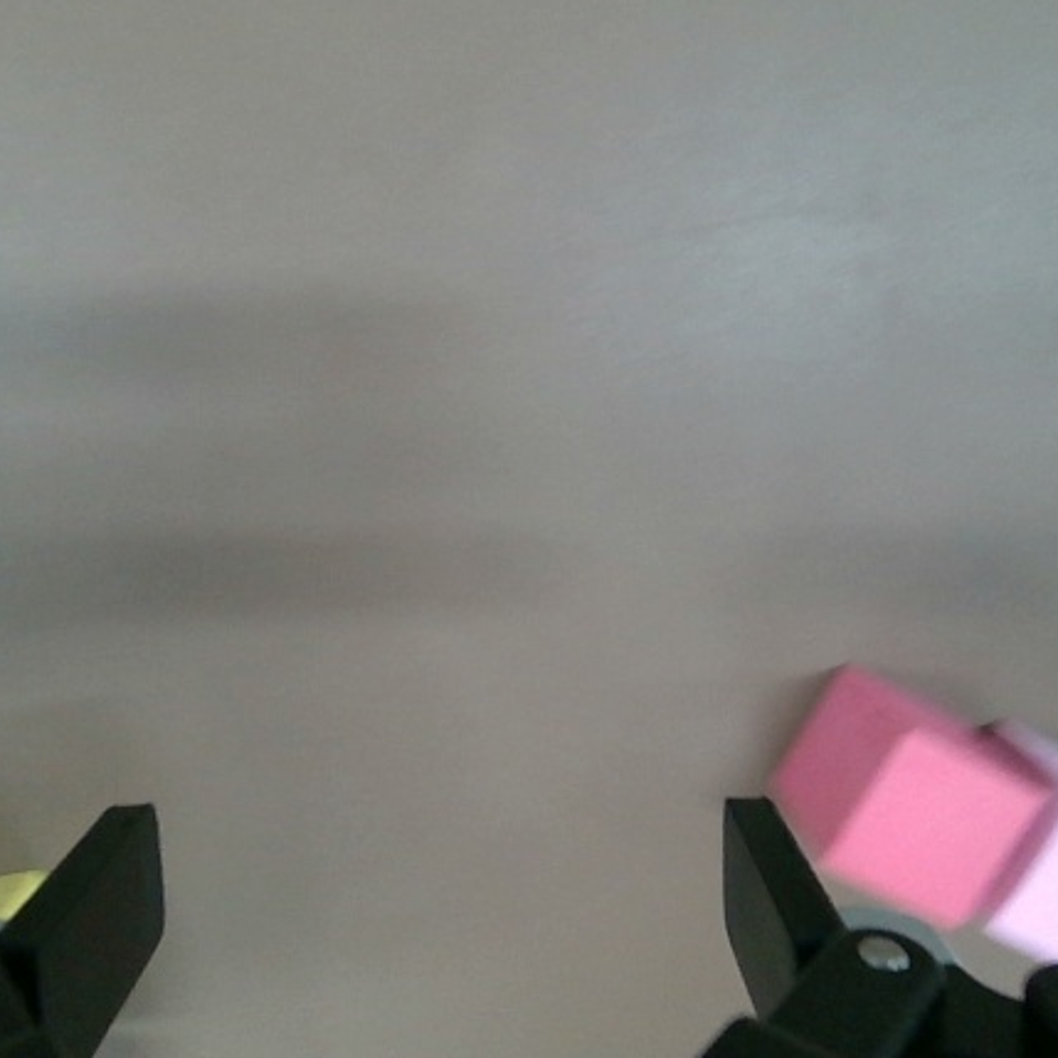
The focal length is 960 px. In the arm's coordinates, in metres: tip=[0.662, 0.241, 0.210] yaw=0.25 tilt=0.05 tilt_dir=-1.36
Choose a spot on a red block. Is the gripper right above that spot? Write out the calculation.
Red block: at (908, 812)
Where the gripper would land: (474, 532)
Error right in the picture ≈ 0.155 m
Error up in the picture ≈ -0.092 m
Picture right, in the arm's axes = (cos(yaw), sin(yaw)) = (cos(0.25), sin(0.25)) = (0.969, 0.247)
Picture up, in the arm's axes = (-sin(yaw), cos(yaw)) = (-0.247, 0.969)
Move = error right · picture right + error up · picture up = 0.155 · (0.969, 0.247) + (-0.092) · (-0.247, 0.969) = (0.173, -0.051) m
Target = tip + move = (0.662, 0.241) + (0.173, -0.051) = (0.835, 0.190) m
Distance to move = √(0.173² + (-0.051)²) = 0.180 m
Lined up (within 0.02 m)? 0.180 ≥ 0.02, so no
